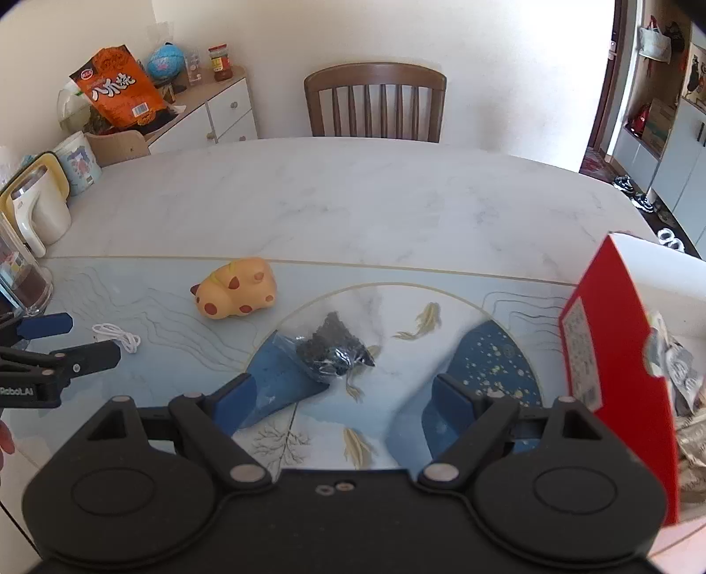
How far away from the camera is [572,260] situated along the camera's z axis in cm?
31.5

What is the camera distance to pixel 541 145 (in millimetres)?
966

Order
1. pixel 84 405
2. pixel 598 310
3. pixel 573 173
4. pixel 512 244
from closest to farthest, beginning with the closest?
pixel 598 310, pixel 84 405, pixel 512 244, pixel 573 173

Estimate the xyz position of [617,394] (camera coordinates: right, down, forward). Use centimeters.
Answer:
(17.9, 6.1, 15.5)

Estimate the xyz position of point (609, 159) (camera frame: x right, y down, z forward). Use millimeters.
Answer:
(2299, -1245, 1971)

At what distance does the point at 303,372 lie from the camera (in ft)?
0.84

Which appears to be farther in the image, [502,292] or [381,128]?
[381,128]

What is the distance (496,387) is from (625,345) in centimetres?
10.9

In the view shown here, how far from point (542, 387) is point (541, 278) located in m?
0.13

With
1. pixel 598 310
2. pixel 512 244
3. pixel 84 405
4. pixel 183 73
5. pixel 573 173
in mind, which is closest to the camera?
pixel 598 310

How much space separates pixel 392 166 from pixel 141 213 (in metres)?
0.39

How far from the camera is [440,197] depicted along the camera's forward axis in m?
0.39

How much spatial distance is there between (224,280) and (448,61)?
104.1 centimetres

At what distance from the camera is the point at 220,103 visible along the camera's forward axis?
82.6 cm

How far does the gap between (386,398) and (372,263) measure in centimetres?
14.1

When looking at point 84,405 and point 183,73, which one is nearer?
point 84,405

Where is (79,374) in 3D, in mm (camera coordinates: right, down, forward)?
(-165, 45, 151)

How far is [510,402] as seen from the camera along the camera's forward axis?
0.270ft

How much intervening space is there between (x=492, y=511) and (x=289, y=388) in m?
0.22

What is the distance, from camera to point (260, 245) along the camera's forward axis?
13.89 inches

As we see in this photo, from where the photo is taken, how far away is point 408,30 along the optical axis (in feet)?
2.49

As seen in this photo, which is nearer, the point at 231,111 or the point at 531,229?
the point at 531,229

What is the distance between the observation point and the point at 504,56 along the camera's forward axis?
0.75 metres
